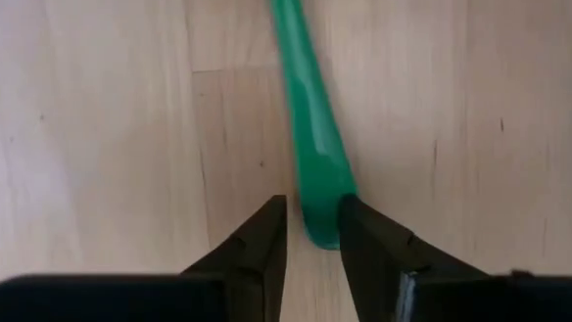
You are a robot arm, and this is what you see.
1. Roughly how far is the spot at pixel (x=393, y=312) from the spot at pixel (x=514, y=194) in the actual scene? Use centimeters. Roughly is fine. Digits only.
8
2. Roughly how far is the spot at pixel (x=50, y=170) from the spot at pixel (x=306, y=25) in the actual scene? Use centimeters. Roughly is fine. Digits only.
10
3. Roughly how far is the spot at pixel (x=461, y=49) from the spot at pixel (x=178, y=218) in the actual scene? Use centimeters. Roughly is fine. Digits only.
12
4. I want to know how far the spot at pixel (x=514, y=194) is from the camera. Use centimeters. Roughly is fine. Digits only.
12
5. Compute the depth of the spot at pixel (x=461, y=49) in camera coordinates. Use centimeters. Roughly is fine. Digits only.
11
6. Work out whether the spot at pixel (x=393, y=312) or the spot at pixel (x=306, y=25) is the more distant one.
spot at pixel (x=306, y=25)
